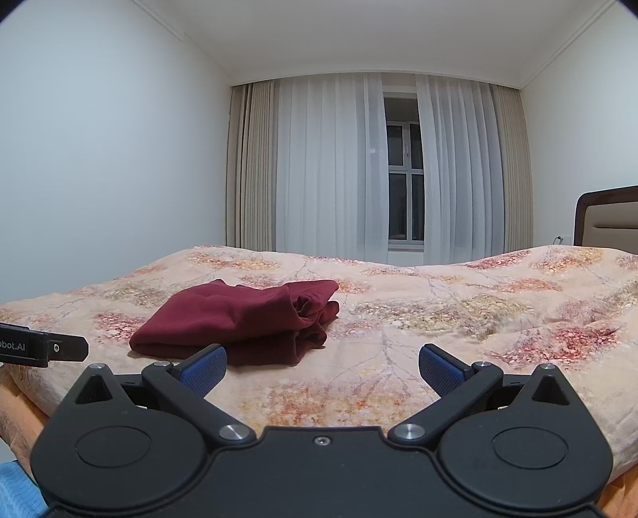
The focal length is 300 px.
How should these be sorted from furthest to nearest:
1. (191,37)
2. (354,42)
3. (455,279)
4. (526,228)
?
(526,228)
(354,42)
(191,37)
(455,279)

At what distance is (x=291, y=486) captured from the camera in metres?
0.04

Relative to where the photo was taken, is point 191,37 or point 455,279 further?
point 191,37

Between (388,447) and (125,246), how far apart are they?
6.713 feet

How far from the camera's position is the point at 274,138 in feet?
9.49

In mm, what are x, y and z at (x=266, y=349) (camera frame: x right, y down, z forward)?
(-55, 74, 286)

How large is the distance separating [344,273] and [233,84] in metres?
3.03

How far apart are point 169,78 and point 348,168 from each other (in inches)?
74.31

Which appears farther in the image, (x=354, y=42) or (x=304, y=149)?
(x=304, y=149)

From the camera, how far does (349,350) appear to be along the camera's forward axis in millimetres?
333

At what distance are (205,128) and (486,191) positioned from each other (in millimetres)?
2819

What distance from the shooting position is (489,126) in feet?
8.19

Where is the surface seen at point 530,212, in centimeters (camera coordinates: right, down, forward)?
(214.8, -64.1, 249.4)

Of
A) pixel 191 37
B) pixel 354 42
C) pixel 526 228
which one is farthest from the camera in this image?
pixel 526 228

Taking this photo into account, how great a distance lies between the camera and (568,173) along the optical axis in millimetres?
1761

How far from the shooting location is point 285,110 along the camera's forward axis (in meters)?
2.83

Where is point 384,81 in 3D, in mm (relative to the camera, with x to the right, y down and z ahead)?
(655, -2053, 2647)

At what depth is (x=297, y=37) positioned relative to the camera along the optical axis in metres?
2.13

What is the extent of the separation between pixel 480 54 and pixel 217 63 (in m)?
2.64

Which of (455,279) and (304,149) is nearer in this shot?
(455,279)

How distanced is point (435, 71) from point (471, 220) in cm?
160.9

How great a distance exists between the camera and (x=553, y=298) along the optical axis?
1.579 feet

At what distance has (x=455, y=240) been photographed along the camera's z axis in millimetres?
2749
